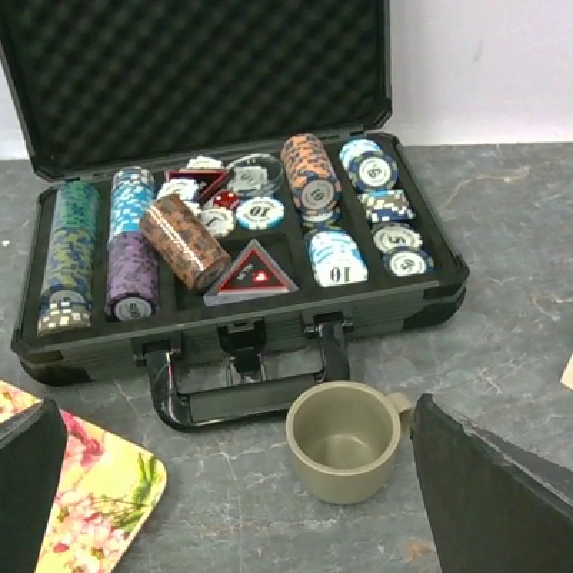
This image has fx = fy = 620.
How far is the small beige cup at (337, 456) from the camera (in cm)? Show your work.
Physical size: about 7.4 cm
Opposite edges: (326, 500), (358, 383)
Apparent size = sqrt((358 - 326)^2 + (500 - 383)^2) = 121 px
Depth = focal length * physical size / apparent size = 620 * 7.4 / 121 = 37.9 cm
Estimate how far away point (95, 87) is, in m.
0.543
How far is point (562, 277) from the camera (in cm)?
49.4
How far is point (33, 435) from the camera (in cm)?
12.8
